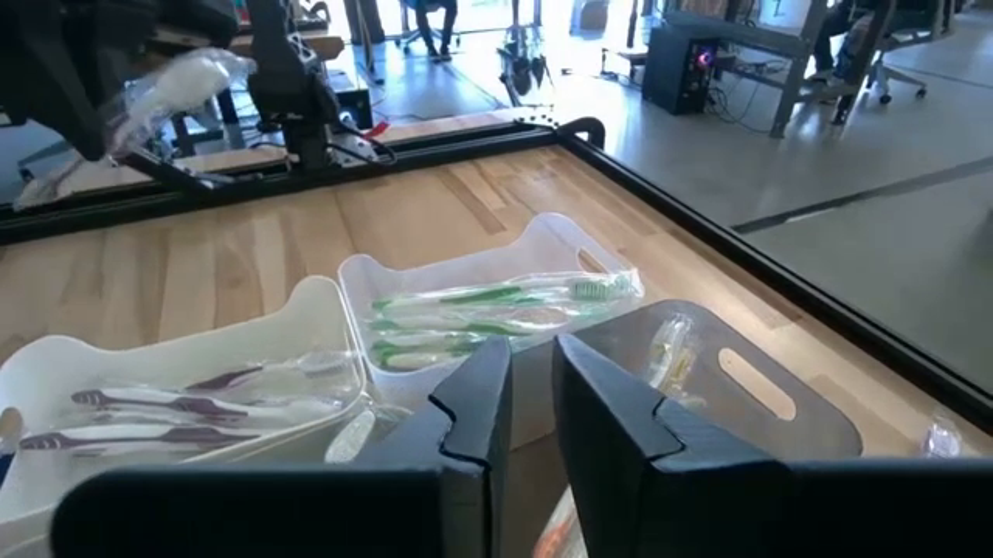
The horizontal offset in the image from the tool tip to the toothbrush at pixel [118, 439] is 22.7 cm to the left.
Measured from the camera, the toothbrush at pixel [118, 439] is 28.9 cm away.
